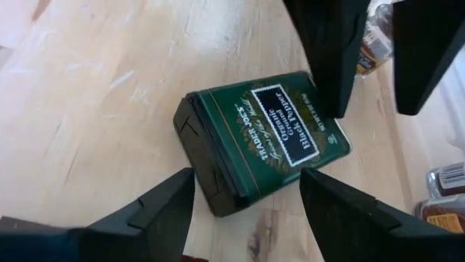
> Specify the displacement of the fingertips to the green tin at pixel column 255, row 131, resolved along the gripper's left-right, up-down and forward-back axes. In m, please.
right: 0.003; up: 0.018; forward: 0.012
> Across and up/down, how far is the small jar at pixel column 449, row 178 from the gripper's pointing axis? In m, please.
right: 0.168; down: 0.044
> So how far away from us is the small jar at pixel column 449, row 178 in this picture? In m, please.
0.197
